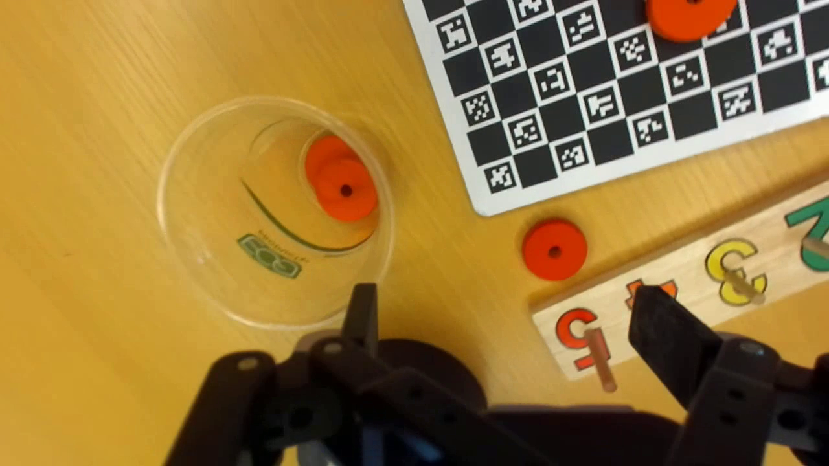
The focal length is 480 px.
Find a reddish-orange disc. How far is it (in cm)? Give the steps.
Location: (346, 193)
Opposite edges: (333, 160), (356, 220)
Size in pixels = sqrt((356 - 333)^2 + (220 - 160)^2) = 64 px
True size ≈ 3.6 cm
Depth = focal length * true size / size in pixels = 480 * 3.6 / 64 = 27.0 cm
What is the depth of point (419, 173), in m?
0.280
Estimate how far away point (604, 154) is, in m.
0.253
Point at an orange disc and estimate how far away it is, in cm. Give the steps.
Location: (554, 240)
Opposite edges: (522, 250), (587, 250)
Size in pixels = 587 - 522 = 65 px
True size ≈ 3.6 cm
Depth = focal length * true size / size in pixels = 480 * 3.6 / 65 = 26.6 cm
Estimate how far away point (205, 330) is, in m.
0.335
